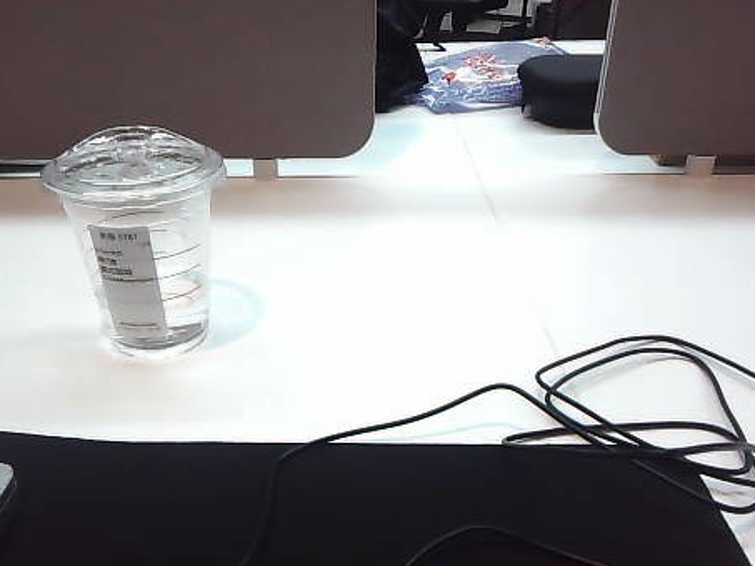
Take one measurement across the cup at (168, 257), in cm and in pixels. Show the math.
Physical span ≈ 12.9 cm
Edge pixels: (115, 128), (202, 339)
Span in the image = √((202 - 115)² + (339 - 128)²) = 228 px
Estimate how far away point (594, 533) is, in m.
0.308
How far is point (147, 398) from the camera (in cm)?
40.9
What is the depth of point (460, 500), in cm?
32.6
